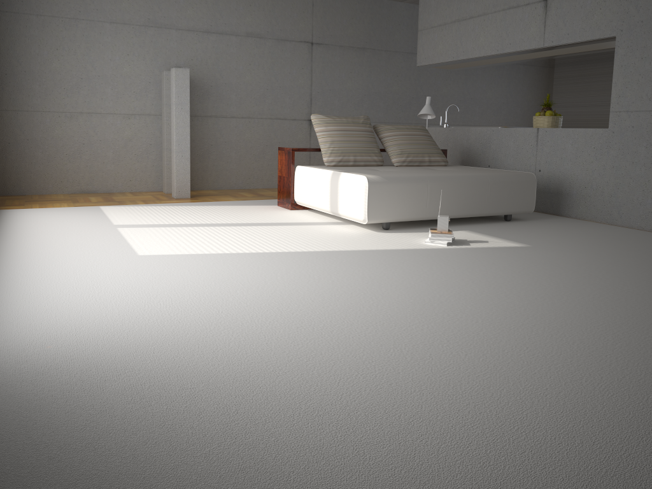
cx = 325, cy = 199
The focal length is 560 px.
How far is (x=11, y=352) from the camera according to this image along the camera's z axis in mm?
2267

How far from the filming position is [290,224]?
18.1 feet

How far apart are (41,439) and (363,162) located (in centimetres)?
512

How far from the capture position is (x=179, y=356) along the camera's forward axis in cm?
226

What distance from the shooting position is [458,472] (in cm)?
153

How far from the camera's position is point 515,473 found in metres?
1.53

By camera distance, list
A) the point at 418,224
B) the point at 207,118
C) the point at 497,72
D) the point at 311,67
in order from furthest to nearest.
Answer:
the point at 497,72
the point at 311,67
the point at 207,118
the point at 418,224

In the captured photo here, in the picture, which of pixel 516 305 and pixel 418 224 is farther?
pixel 418 224

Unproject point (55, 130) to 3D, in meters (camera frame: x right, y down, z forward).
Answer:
(-3.57, -0.91, 7.44)

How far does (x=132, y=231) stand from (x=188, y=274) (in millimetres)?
1648

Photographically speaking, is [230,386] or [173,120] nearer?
[230,386]

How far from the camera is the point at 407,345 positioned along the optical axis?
244 cm

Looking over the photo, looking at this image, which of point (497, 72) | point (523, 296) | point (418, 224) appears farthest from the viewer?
point (497, 72)

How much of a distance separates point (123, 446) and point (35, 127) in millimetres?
6759

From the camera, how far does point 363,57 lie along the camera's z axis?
943cm

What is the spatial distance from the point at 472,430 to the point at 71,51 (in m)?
7.34

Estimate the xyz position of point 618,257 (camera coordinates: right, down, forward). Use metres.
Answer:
(2.25, 0.45, 4.33)

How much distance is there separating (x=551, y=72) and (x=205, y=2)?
7160 millimetres

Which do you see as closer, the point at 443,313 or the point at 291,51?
the point at 443,313

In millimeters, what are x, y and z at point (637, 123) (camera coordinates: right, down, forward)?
(3135, -767, 5661)

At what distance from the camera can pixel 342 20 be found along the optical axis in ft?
30.1

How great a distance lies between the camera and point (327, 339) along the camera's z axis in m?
2.49

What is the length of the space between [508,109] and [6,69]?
857 centimetres
